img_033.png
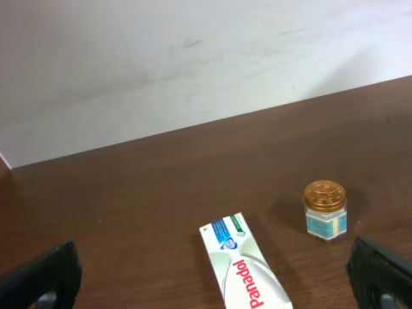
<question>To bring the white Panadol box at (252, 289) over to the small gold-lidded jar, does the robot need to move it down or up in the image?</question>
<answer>up</answer>
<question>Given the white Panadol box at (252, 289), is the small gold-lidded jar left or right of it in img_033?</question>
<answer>right</answer>
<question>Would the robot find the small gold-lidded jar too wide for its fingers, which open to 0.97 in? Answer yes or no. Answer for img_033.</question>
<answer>Yes.</answer>
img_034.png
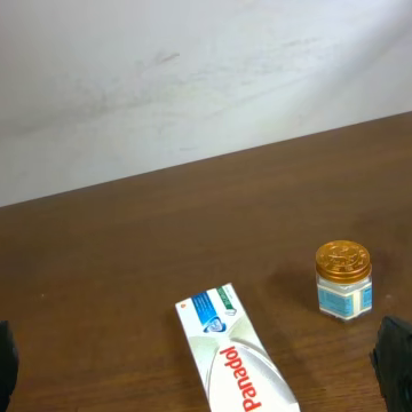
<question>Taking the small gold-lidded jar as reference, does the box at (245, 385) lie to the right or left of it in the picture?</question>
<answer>left</answer>
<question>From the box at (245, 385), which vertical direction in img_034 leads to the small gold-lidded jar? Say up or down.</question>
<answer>up</answer>
